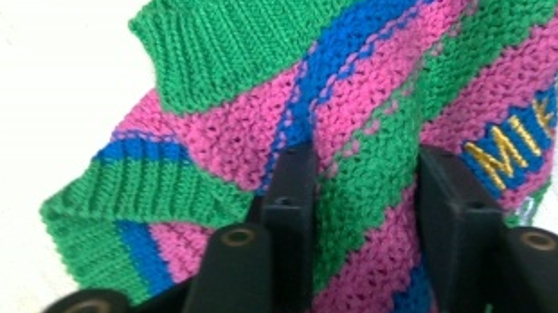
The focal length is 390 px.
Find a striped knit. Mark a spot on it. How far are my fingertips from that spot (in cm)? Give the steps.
Where the fingertips would meet: pixel (355, 175), depth ≈ 11.2 cm
Striped knit: pixel (369, 42), depth ≈ 9.1 cm
Forward = object depth - fingertip depth = 9.1 - 11.2 = -2.1 cm
Right of the fingertips ≈ 0.2 cm
Down from the fingertips ≈ -3.3 cm
Distance = √(forward² + right² + down²) = √((-2.1)² + 0.2² + (-3.3)²) = 3.9 cm
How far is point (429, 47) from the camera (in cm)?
9.6
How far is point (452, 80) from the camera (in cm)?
9.6
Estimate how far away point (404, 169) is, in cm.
8.8
